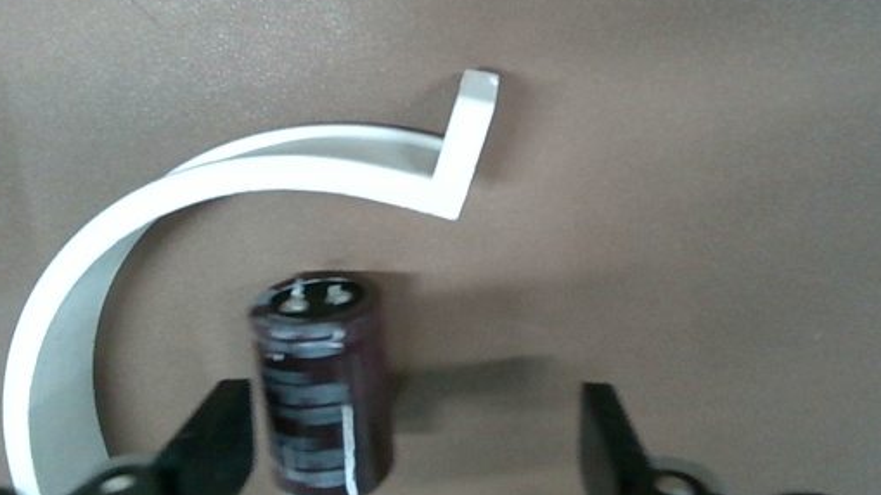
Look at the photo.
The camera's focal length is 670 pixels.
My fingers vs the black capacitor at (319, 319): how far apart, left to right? Left: 1.8 centimetres.
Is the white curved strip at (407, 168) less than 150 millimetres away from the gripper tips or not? Yep.
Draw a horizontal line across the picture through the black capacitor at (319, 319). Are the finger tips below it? Yep.
